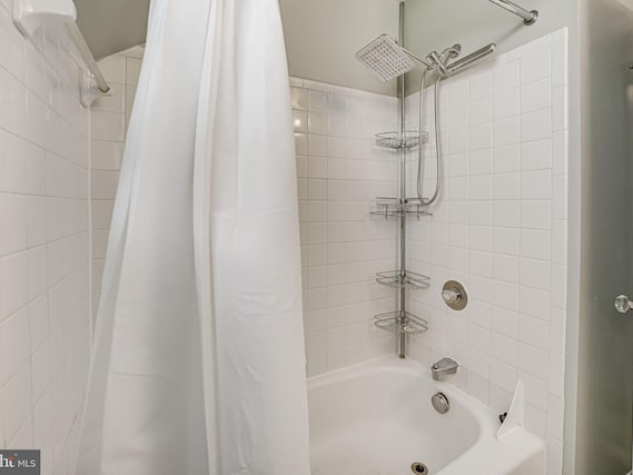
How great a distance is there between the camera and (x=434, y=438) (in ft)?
4.83

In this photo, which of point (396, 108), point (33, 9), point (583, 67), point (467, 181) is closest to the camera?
point (33, 9)

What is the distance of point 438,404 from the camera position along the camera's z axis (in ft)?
4.81

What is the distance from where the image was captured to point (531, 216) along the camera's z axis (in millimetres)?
1165

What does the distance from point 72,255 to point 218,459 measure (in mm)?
730

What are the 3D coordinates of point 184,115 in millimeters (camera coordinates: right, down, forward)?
(-263, -244, 648)

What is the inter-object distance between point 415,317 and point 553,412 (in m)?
0.66

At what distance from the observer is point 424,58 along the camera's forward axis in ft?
5.19

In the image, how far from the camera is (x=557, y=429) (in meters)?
1.11

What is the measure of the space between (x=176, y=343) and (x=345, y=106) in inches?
51.9

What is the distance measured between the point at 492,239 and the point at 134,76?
151 centimetres

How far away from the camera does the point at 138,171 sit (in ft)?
2.03

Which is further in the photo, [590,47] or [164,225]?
[590,47]

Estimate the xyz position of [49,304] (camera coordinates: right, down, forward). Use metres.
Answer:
(-0.62, 0.16, 0.76)

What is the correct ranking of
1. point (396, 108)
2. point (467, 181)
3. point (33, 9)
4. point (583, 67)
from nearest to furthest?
1. point (33, 9)
2. point (583, 67)
3. point (467, 181)
4. point (396, 108)

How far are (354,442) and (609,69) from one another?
1844mm

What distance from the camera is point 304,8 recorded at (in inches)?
58.8

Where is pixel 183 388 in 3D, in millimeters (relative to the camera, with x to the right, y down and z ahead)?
(-282, 320, 689)

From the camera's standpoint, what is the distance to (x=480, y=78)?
133cm

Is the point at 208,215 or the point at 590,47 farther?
the point at 590,47

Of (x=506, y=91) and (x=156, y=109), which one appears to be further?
(x=506, y=91)

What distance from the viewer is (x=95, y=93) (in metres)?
1.13

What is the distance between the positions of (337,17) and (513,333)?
1.61m
